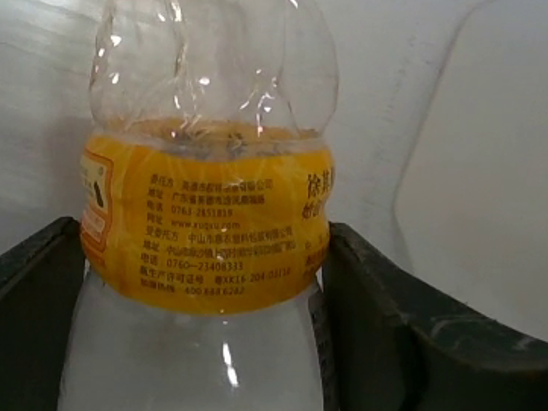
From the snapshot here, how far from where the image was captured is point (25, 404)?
10.4cm

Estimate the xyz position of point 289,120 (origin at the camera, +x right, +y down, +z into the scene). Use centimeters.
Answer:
(0.3, -1.7, 12.2)

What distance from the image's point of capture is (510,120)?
0.15m

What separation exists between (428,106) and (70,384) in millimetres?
130

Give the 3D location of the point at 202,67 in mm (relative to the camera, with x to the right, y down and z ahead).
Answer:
(-14, -27, 113)

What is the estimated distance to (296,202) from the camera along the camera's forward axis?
0.375ft

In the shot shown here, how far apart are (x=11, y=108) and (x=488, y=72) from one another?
12.4 centimetres

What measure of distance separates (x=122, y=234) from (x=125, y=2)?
0.156 feet

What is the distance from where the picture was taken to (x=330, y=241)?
0.458 feet

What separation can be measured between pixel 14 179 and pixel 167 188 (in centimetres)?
5.7

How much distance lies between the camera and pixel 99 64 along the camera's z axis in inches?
4.79

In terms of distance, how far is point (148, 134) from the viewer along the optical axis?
112 millimetres

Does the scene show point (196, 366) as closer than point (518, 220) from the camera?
Yes

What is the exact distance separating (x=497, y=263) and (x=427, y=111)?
0.06 metres

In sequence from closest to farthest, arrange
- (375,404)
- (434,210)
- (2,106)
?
(375,404), (2,106), (434,210)

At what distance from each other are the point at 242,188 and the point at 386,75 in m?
0.09

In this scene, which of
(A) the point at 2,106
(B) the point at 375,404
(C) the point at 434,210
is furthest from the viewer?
(C) the point at 434,210

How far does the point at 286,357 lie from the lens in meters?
0.12

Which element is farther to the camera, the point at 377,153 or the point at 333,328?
the point at 377,153

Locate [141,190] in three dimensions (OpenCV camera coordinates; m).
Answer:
(-0.024, -0.003, 0.107)

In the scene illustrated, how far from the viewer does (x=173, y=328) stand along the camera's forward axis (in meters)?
0.11

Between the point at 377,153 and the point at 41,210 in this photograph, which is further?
the point at 377,153

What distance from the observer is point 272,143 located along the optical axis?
115 mm
